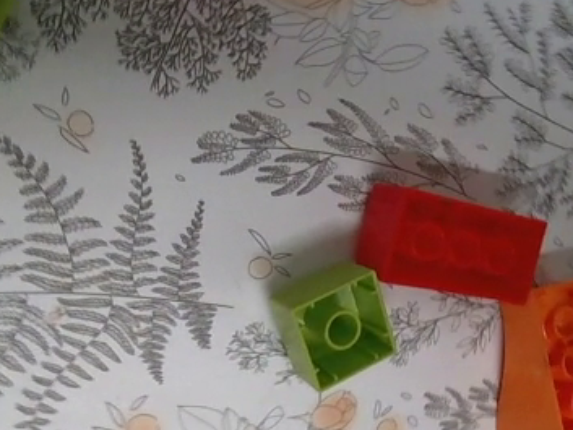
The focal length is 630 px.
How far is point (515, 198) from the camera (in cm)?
24.7
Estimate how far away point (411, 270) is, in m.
0.209
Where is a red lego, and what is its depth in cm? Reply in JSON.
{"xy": [424, 239], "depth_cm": 20.9}
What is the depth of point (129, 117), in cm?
18.9
